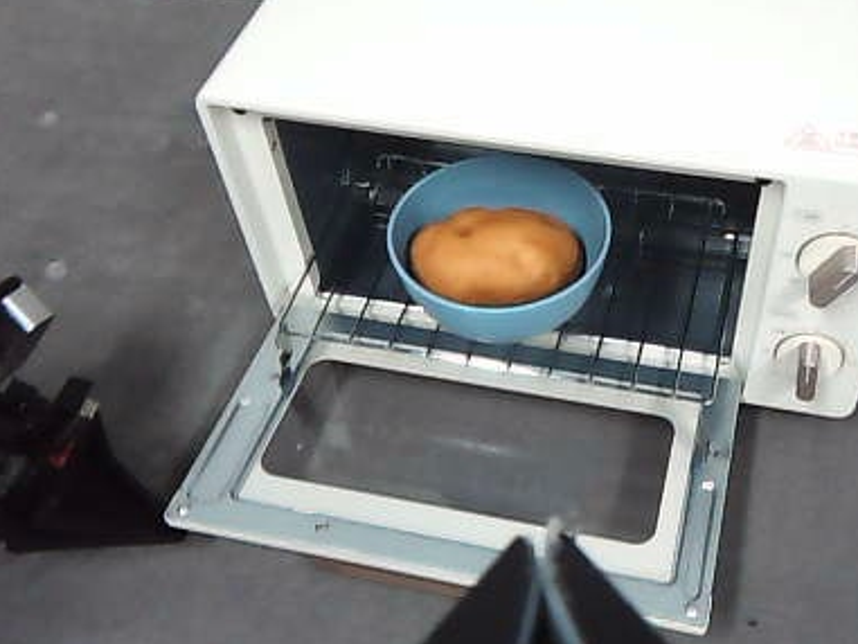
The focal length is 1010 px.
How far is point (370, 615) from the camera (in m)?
0.55
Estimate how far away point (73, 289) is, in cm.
69.1
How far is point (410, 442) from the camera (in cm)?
61.9
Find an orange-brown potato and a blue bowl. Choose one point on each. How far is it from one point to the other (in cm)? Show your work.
Orange-brown potato: pixel (498, 253), depth ≈ 52.6 cm
Blue bowl: pixel (498, 329), depth ≈ 52.7 cm
Difference across the image ≈ 4.0 cm
Depth difference = 52.7 − 52.6 = 0.1 cm
Straight-line distance = √(difference across the image² + depth difference²) = √(4.0² + 0.1²) = 4.0 cm
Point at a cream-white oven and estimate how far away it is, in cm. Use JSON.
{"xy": [600, 30], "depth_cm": 53.4}
